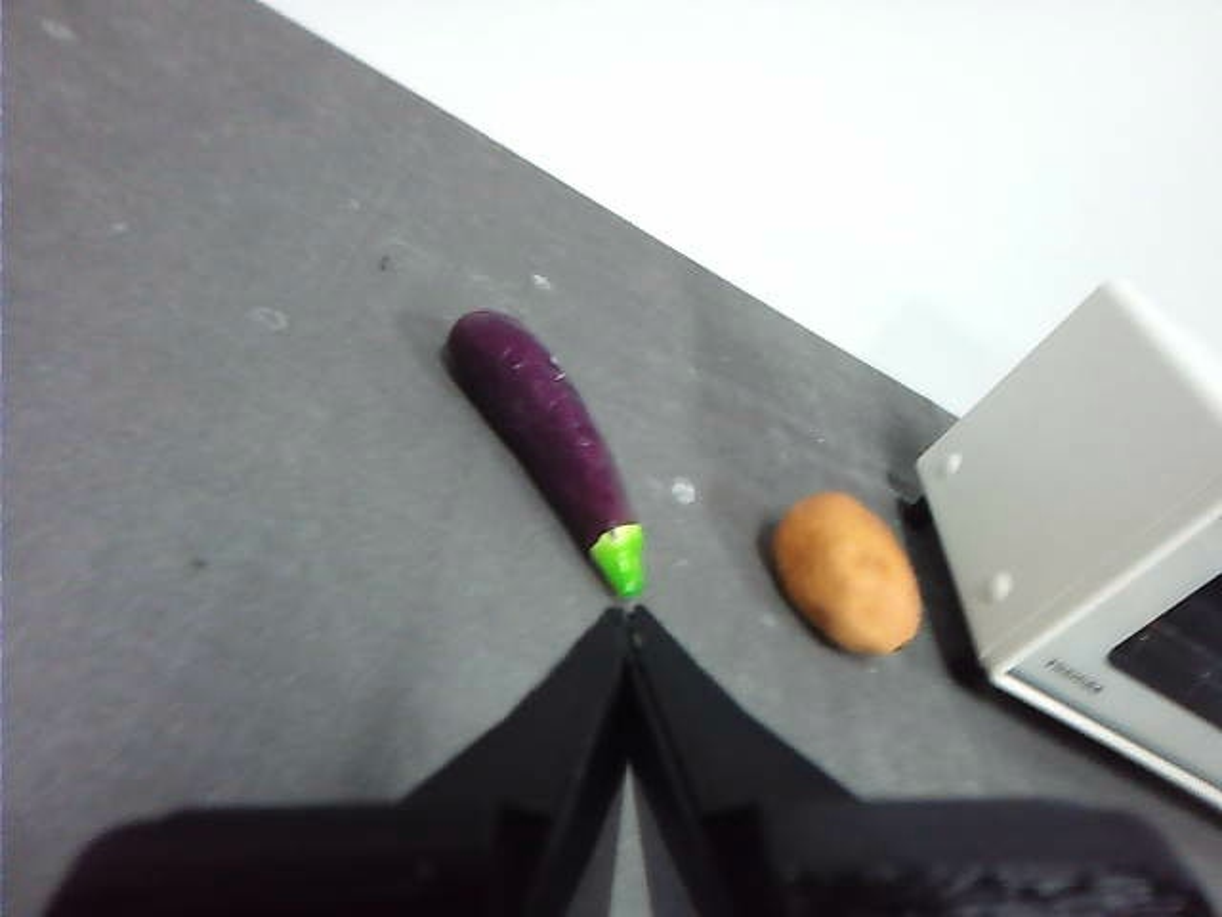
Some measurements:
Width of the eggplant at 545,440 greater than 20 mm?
Yep
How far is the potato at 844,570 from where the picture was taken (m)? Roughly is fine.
0.44 m
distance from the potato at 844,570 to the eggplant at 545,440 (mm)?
164 mm
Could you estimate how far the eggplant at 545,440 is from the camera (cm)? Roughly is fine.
41 cm
